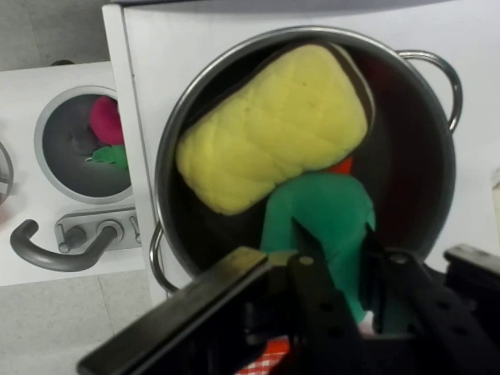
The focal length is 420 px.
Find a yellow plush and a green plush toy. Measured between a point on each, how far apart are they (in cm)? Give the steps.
Yellow plush: at (288, 125), depth ~ 15.3 cm
Green plush toy: at (323, 199), depth ~ 15.4 cm
Difference in the image plane ~ 3.0 cm
Depth difference = 15.4 - 15.3 = 0.1 cm
Distance = sqrt(difference in the image plane**2 + depth difference**2) = sqrt(3.0**2 + 0.1**2) = 3.0 cm
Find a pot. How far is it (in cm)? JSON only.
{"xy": [404, 153], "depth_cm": 18.5}
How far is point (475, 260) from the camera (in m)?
0.122
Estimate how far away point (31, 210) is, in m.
0.584
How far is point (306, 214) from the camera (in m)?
0.151
